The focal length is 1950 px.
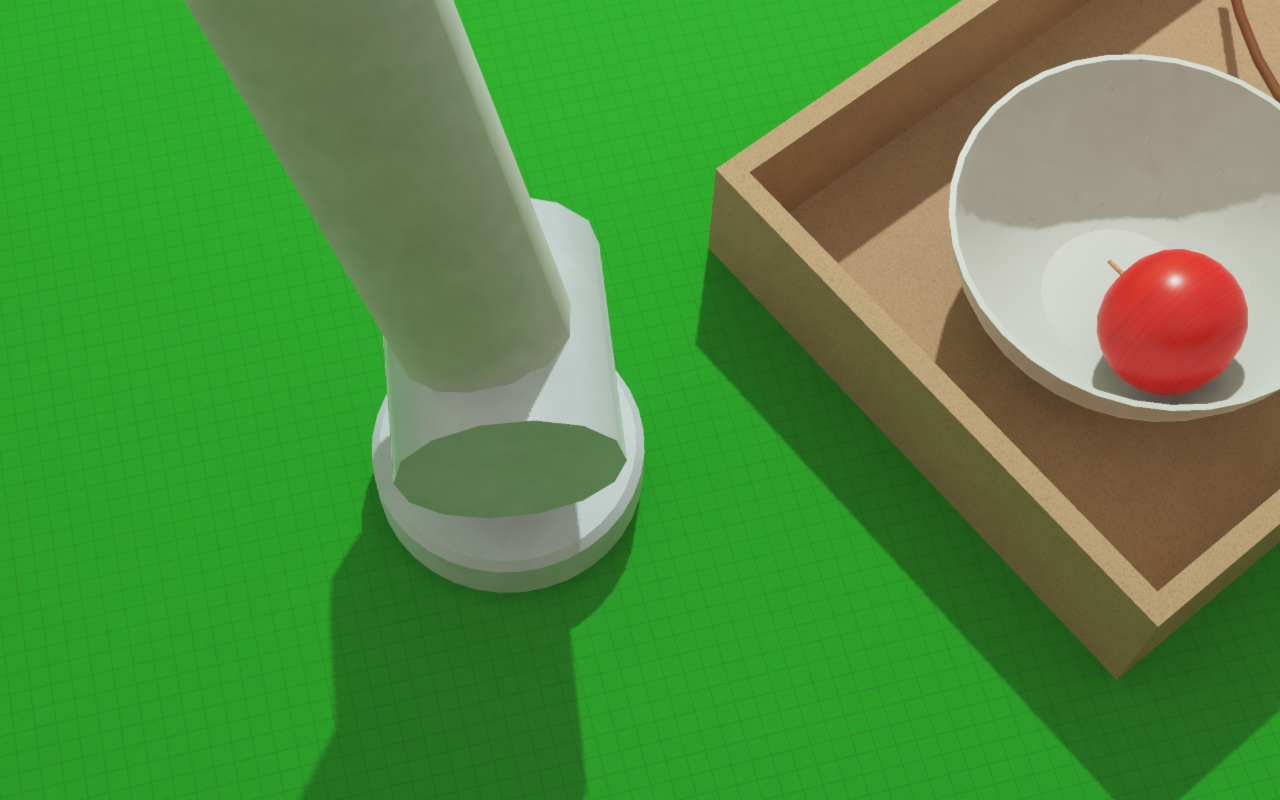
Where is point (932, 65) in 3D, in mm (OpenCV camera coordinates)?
(150, -172, 1000)

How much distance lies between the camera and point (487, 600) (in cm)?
92.6

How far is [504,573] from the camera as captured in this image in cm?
90.1

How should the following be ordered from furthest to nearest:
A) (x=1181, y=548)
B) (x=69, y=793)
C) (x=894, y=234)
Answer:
(x=894, y=234)
(x=1181, y=548)
(x=69, y=793)

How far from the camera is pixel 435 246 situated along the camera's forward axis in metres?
0.685

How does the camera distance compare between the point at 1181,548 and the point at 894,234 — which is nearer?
the point at 1181,548

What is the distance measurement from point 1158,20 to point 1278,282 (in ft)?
0.610

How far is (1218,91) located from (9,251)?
62.2 centimetres

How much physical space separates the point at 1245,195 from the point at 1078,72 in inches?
4.30

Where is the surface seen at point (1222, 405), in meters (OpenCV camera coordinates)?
(0.267, 0.003, 0.890)

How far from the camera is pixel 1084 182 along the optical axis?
1.014 m

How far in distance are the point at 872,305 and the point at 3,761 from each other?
45.2 centimetres

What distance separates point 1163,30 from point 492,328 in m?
0.509

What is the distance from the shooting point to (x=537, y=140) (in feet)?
3.415

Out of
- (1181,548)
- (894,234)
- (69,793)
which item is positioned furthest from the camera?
(894,234)

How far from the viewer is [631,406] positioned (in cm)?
93.5

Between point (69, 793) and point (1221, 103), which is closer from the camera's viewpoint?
point (69, 793)

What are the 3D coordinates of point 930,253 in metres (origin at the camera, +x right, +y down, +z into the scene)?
(0.151, -0.076, 1.011)

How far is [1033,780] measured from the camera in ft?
2.929

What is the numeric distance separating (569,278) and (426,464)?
9.9cm

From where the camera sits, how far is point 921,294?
100.0cm

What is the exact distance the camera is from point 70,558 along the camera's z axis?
93.2 cm
